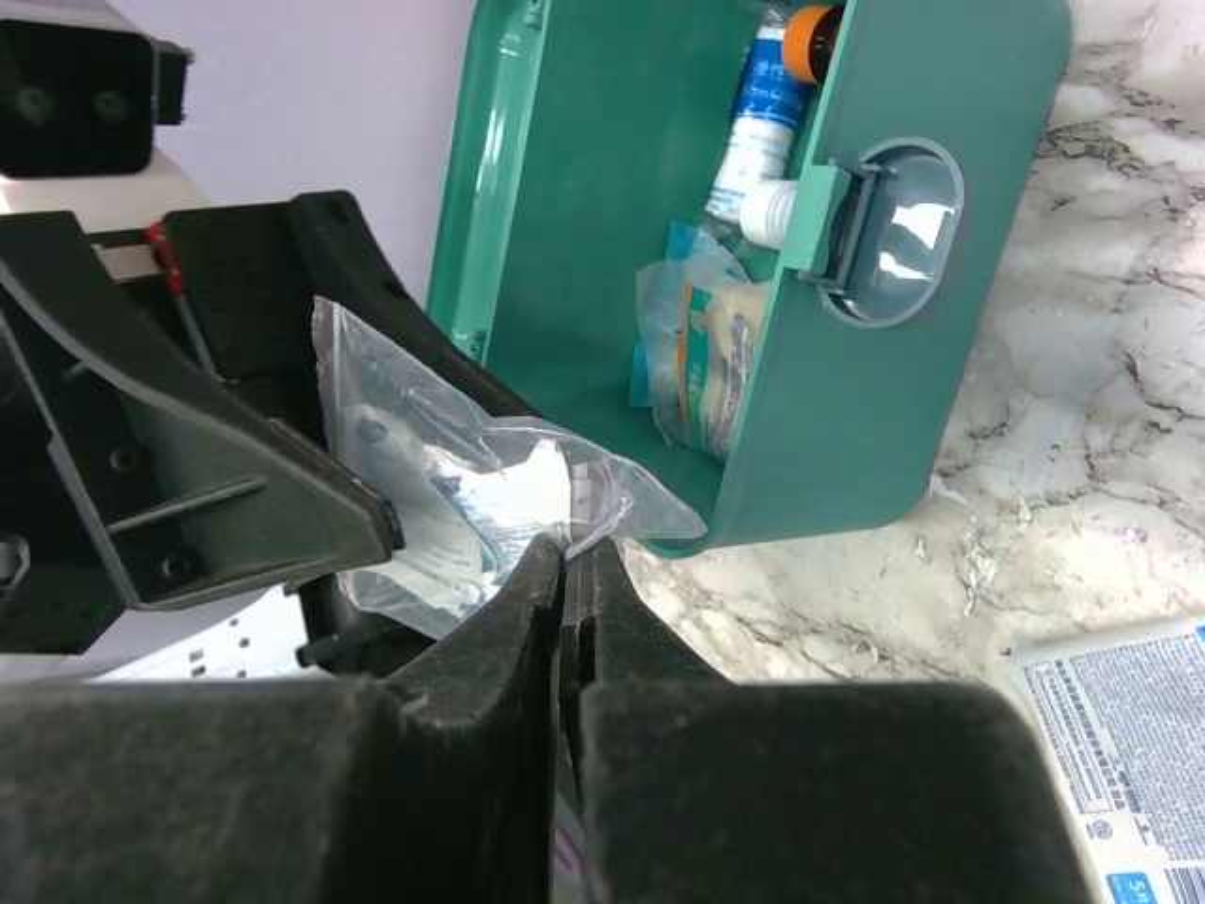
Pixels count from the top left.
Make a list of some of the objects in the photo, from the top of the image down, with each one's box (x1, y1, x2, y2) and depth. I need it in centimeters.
1. green plastic box: [427, 0, 1069, 556], 32.0 cm
2. brown bottle: [783, 6, 844, 85], 29.6 cm
3. blue and white tube: [706, 11, 811, 224], 32.6 cm
4. white bottle: [740, 181, 798, 250], 31.4 cm

